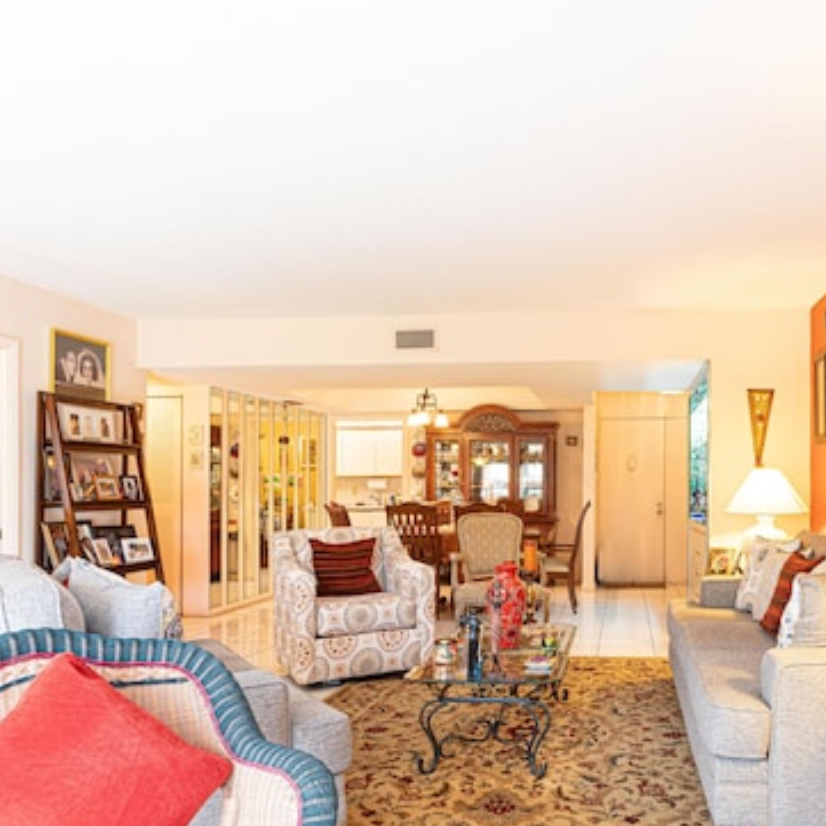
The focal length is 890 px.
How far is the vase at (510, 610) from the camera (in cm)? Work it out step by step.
Edge pixels: (504, 561), (513, 648)
Real size ≈ 39.1 cm
Apparent size = √((513 - 504)² + (648 - 561)²) = 87 px
Distance from the camera = focal length · real size / apparent size = 890 · 39.1 / 87 = 400.0 cm
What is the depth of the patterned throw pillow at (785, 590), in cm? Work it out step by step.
Edge pixels: (812, 551), (763, 630)
Real size ≈ 41.8 cm
Apparent size = √((812 - 763)² + (630 - 551)²) = 93 px
Distance from the camera = focal length · real size / apparent size = 890 · 41.8 / 93 = 400.0 cm
